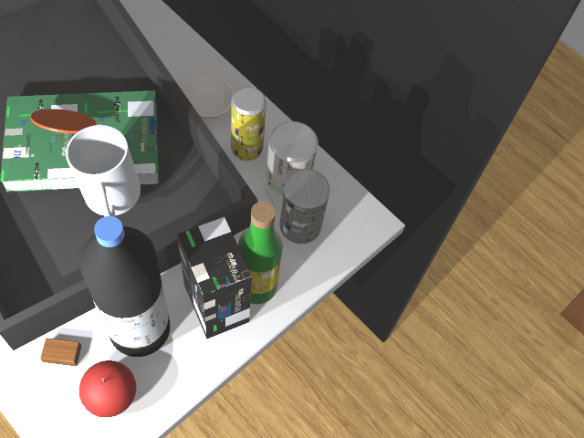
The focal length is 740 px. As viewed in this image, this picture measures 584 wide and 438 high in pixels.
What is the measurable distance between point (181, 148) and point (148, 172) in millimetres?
89

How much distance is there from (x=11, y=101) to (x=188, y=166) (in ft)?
0.998

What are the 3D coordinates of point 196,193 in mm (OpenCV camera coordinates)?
(-152, -40, 1174)

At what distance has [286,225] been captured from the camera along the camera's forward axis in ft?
3.652

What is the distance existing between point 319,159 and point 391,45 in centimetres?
22.7

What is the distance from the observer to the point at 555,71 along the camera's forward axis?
2.566 metres

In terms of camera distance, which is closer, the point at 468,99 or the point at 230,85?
the point at 468,99

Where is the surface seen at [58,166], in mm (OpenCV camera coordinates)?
(-361, -81, 1141)

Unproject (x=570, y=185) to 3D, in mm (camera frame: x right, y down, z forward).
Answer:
(888, -106, 2344)

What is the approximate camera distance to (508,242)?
223.0 centimetres

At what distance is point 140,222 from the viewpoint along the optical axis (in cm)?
114.2

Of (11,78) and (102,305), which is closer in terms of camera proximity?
(102,305)

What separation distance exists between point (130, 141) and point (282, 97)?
54.1 centimetres

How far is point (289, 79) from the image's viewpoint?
1.565 metres

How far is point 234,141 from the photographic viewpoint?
1.178 metres

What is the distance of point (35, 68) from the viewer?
126.7 centimetres

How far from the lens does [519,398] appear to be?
2002 mm

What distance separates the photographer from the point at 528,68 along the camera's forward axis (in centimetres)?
103.3

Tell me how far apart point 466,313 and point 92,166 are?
1.325 meters

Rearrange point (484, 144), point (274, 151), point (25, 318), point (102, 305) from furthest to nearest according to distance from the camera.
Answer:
point (484, 144), point (274, 151), point (25, 318), point (102, 305)

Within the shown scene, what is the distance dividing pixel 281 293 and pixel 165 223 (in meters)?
0.213

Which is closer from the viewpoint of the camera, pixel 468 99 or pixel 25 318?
pixel 25 318

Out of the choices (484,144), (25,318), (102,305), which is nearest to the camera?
(102,305)
